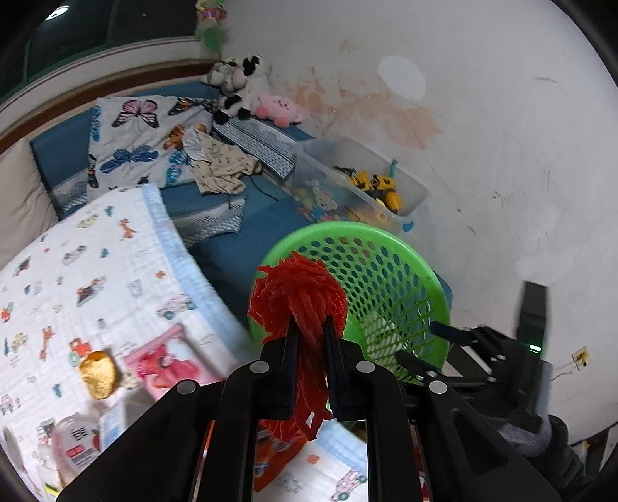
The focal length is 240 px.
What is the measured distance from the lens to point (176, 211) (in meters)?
0.74

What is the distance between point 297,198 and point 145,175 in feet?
2.02

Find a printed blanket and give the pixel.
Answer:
(96, 270)

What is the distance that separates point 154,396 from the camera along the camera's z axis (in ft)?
0.53

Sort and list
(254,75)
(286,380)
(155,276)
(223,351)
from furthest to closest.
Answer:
(254,75), (155,276), (223,351), (286,380)

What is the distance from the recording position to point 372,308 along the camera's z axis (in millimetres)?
450

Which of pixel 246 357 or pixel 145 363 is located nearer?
pixel 145 363

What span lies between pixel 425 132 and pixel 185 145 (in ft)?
3.00

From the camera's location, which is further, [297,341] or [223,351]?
[223,351]

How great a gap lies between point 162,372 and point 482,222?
93.3 centimetres

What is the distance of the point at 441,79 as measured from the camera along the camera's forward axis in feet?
1.68

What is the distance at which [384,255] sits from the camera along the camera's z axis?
0.37 m

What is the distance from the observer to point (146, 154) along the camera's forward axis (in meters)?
0.72

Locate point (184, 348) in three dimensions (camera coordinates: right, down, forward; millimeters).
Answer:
(-124, 86, 205)

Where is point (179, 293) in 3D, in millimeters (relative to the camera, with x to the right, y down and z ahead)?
(-158, 37, 261)

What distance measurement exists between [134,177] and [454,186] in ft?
3.89

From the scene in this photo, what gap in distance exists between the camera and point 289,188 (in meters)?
0.90

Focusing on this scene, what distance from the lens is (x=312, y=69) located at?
30.61 inches
